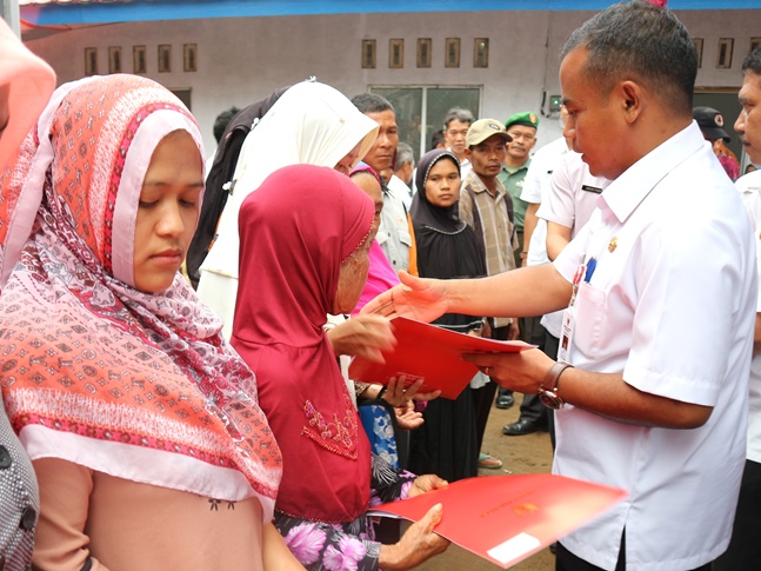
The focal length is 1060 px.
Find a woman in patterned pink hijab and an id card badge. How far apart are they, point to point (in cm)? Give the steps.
Woman in patterned pink hijab: at (139, 424), depth ≈ 120.8 cm
Id card badge: at (569, 310), depth ≈ 175.0 cm
Gap across the image ≈ 66.5 cm
Depth gap = 175.0 - 120.8 = 54.2 cm
Distance = √(gap across the image² + depth gap²) = √(66.5² + 54.2²) = 85.8 cm
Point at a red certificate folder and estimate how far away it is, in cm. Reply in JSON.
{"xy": [509, 512], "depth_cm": 145.3}
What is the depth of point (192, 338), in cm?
135.7
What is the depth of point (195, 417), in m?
1.261
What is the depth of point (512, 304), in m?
1.994
